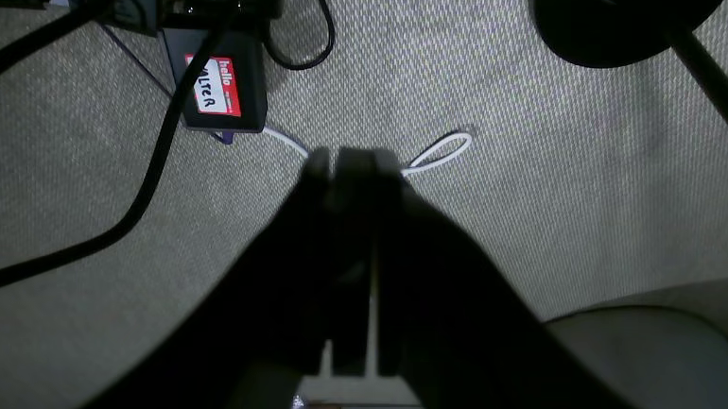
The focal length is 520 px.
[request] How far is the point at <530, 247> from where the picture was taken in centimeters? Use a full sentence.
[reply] In camera coordinates, the point at <530, 247> has a depth of 91.4 cm.
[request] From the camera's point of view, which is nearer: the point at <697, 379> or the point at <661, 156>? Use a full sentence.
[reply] Weighing the point at <697, 379> against the point at <661, 156> for camera distance, the nearer is the point at <661, 156>.
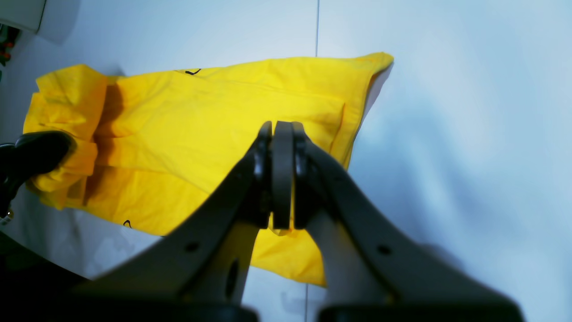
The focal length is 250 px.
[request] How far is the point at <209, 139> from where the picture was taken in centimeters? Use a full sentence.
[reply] In camera coordinates, the point at <209, 139> has a depth of 29.9 cm.
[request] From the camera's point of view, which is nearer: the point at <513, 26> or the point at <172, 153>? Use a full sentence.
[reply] Weighing the point at <513, 26> against the point at <172, 153> for camera distance, the nearer is the point at <513, 26>.
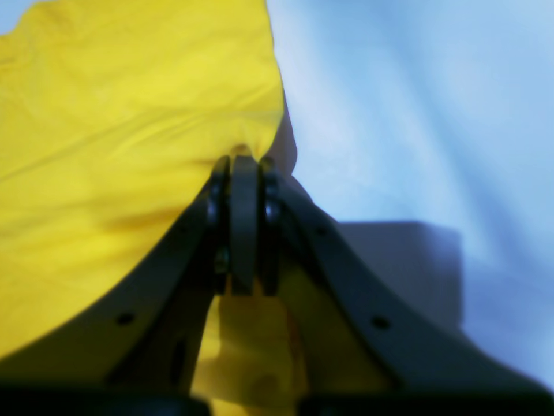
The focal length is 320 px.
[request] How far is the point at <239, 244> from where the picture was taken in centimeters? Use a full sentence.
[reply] In camera coordinates, the point at <239, 244> has a depth of 9.1 cm.
